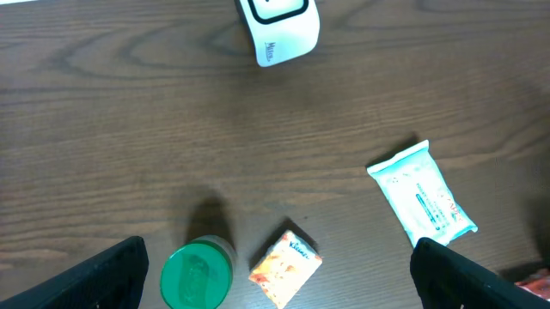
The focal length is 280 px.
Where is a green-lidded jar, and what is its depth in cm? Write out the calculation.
Pixel: (199, 266)
Opposite edges: (161, 272), (233, 272)
Apparent span = 233 − 161 = 72 px
Real span ≈ 6.5 cm
Distance from the camera = focal length × real span / apparent span = 280 × 6.5 / 72 = 25.3 cm
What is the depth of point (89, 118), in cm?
36.1
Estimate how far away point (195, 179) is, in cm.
35.6
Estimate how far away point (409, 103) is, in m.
0.396
